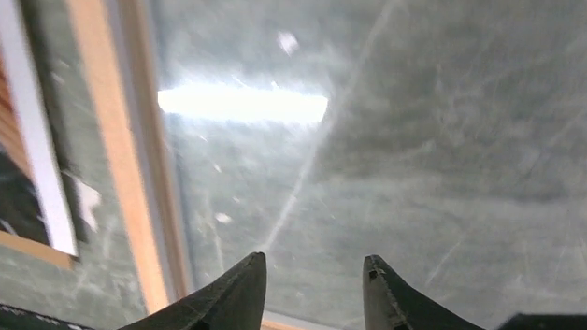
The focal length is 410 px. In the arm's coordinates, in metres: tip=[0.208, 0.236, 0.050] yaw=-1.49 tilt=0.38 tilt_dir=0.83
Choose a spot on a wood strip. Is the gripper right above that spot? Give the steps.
Wood strip: at (93, 17)
Spot straight below the gripper: (342, 201)
Error right in the image ~ -0.085 m
Error up in the image ~ 0.077 m
Image right, in the arm's axes = (cos(yaw), sin(yaw)) = (cos(-1.49), sin(-1.49)) = (0.081, -0.997)
Image up, in the arm's axes = (-sin(yaw), cos(yaw)) = (0.997, 0.081)
Move = error right * image right + error up * image up = -0.085 * (0.081, -0.997) + 0.077 * (0.997, 0.081) = (0.070, 0.091) m
Target = tip + move = (0.208, 0.236) + (0.070, 0.091) = (0.278, 0.327) m
Length of the move = sqrt(0.070**2 + 0.091**2) = 0.115 m
Lined up (within 0.02 m)? 0.115 >= 0.02, so no
